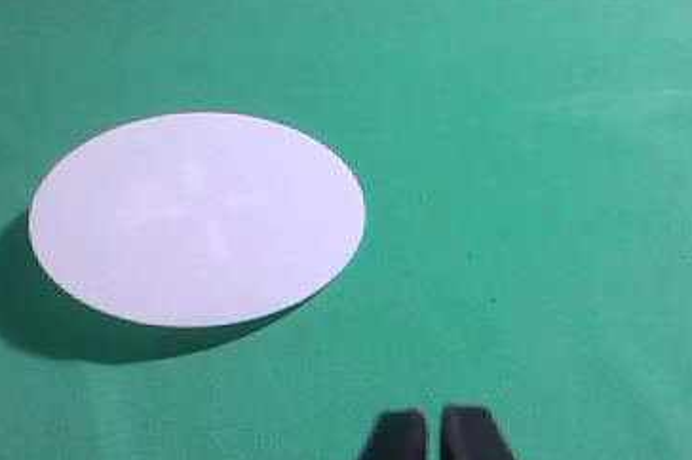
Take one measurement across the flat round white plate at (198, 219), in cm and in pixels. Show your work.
True size ≈ 12.0 cm
Opposite edges: (29, 220), (364, 220)
Size in pixels = 364 - 29 = 335 px
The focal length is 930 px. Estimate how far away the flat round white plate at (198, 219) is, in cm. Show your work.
Distance from the camera = focal length × true size / size in pixels = 930 × 12.0 / 335 = 33.3 cm
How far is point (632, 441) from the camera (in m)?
0.269
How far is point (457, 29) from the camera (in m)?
0.455
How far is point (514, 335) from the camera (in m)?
0.302
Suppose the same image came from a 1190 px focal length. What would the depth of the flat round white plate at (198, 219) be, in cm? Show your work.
Distance from the camera = focal length × true size / size in pixels = 1190 × 12.0 / 335 = 42.6 cm
